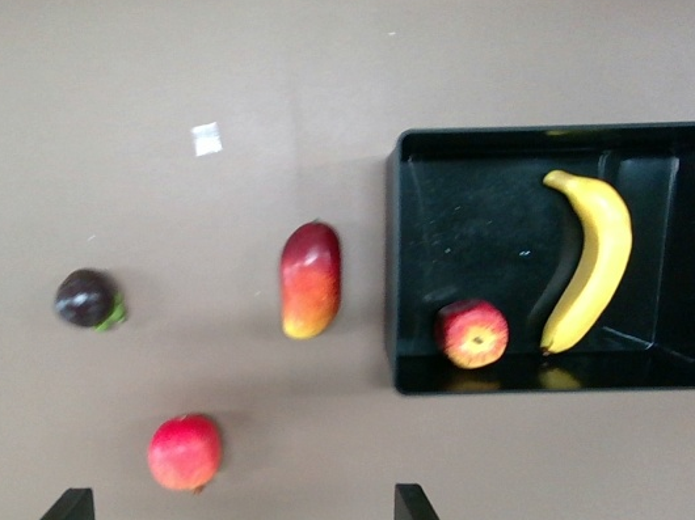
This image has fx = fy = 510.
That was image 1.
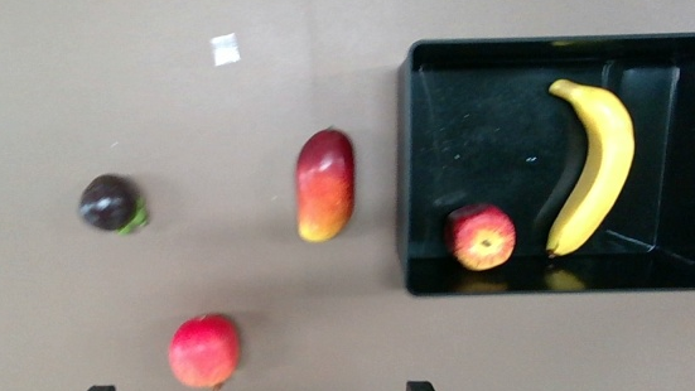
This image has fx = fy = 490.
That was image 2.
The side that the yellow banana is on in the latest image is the right.
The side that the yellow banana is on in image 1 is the right.
